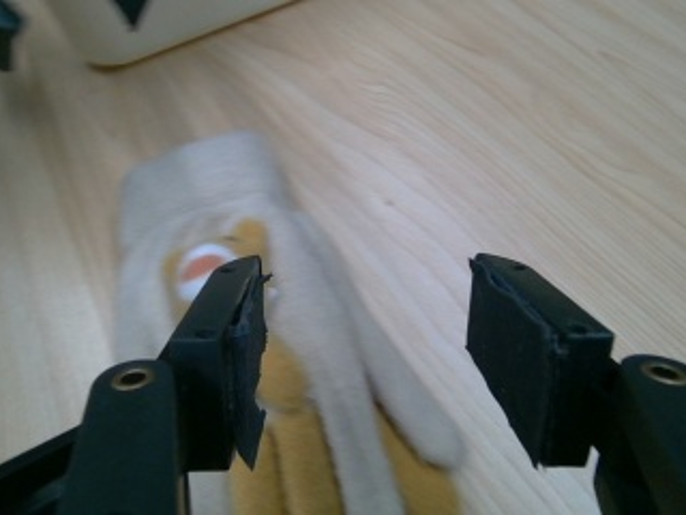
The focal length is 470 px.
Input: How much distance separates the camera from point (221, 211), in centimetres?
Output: 19.7 centimetres.
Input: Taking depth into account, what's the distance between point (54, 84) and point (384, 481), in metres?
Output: 0.316 metres.
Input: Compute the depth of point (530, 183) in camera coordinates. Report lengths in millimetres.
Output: 248 millimetres.
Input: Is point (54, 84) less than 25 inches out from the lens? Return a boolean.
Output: True
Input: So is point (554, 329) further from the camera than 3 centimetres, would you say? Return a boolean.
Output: True
